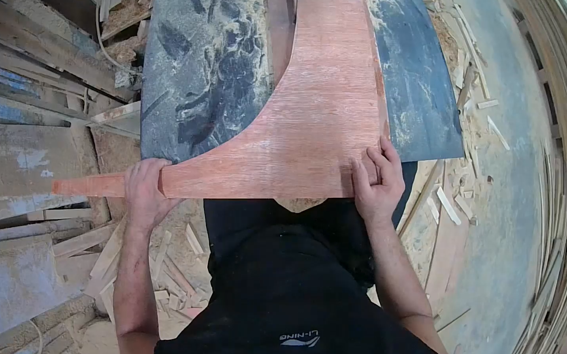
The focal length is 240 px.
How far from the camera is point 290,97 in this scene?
40.7 cm

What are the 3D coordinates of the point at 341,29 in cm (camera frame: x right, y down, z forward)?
(11.1, -29.0, 40.3)

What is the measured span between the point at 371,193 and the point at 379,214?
41 millimetres

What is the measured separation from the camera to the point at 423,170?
1.111 metres

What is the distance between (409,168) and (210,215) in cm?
48.8

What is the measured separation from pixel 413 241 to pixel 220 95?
3.824 ft

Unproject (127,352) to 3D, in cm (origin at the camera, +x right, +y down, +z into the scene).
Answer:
(-23.0, 25.2, 22.8)

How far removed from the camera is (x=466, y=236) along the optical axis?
3.576 ft

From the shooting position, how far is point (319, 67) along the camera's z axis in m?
0.407

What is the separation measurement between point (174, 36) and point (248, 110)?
0.260m

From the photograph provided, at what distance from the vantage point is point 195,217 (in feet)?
3.657

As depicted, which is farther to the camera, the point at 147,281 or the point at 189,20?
the point at 189,20

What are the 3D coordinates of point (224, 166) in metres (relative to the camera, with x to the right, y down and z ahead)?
(-0.101, -0.018, 0.408)

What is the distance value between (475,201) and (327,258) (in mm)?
1237

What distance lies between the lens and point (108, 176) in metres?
0.403

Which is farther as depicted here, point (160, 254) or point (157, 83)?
point (160, 254)

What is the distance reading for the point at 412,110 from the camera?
433 millimetres

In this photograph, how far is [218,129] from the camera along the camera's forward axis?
1.444 ft

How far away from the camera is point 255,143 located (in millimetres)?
408

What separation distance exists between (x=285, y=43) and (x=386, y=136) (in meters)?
0.263

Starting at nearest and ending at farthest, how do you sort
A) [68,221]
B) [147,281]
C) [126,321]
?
1. [126,321]
2. [147,281]
3. [68,221]

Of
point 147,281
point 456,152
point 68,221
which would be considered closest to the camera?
point 147,281

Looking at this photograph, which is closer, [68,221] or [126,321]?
[126,321]
